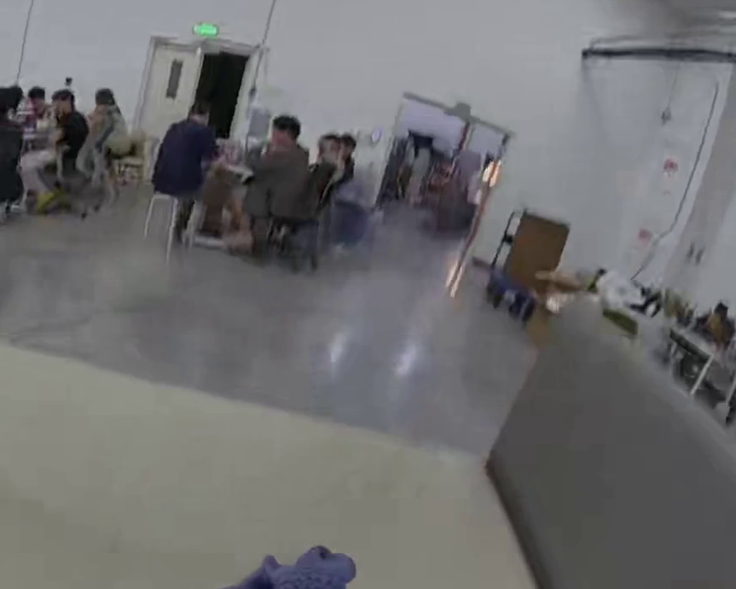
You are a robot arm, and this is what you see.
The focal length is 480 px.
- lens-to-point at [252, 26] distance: 5.9 metres
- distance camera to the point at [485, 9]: 6.2 metres
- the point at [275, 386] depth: 2.4 metres
